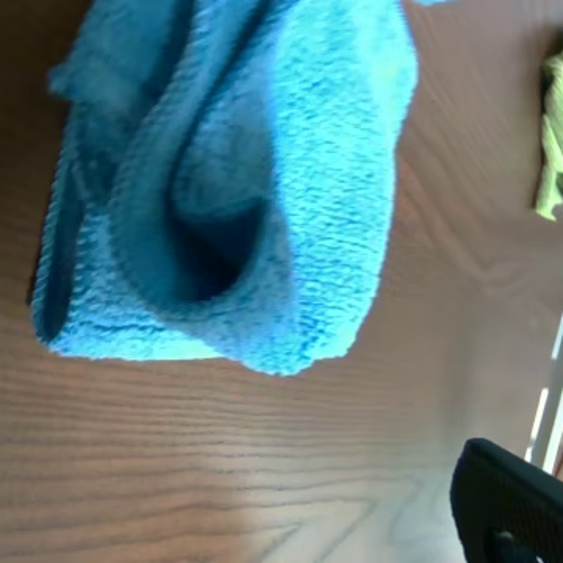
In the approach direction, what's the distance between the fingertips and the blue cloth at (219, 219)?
Around 0.041 m
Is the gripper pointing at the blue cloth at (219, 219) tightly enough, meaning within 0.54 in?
No
